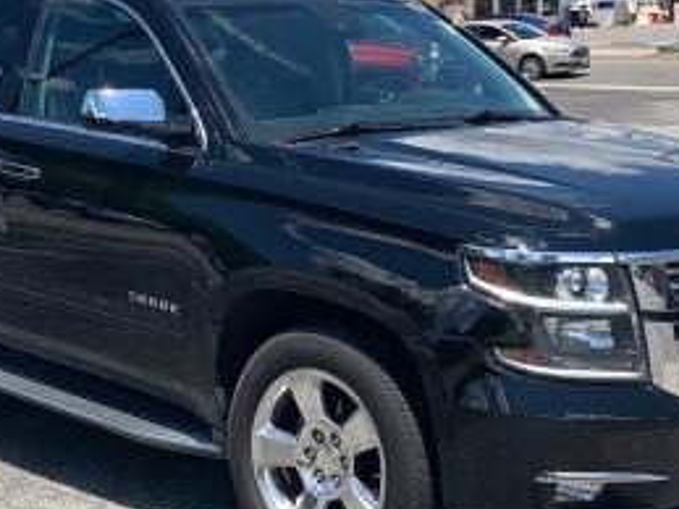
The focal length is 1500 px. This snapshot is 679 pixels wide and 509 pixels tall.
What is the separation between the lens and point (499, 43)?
37.4m

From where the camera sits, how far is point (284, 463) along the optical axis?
184 inches

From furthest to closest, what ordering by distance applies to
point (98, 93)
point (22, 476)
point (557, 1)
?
point (557, 1), point (22, 476), point (98, 93)

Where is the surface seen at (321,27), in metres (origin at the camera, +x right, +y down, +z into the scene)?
(-0.07, -0.84, 5.58)

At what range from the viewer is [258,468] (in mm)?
4735

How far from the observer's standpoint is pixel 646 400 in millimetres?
4053

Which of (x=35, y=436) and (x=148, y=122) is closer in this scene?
(x=148, y=122)

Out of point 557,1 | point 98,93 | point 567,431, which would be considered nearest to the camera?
point 567,431

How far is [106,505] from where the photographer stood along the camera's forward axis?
5.45m

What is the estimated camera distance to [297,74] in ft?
17.3

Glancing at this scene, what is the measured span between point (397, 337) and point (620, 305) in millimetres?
637

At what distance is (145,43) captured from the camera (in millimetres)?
5275

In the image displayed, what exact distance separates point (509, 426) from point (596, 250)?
531 mm

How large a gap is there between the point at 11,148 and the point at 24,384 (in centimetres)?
88

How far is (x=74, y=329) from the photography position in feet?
17.6

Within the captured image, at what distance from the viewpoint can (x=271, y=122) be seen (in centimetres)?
497

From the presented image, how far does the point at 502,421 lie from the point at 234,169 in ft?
4.24

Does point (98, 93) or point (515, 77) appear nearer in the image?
point (98, 93)

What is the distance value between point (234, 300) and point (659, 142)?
5.54 feet

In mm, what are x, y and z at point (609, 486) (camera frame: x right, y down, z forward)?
(735, 632, 4065)

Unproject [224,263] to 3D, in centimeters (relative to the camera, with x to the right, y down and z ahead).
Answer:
(-36, 3, 474)

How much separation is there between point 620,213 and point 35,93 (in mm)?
2450

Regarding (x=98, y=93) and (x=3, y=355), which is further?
(x=3, y=355)
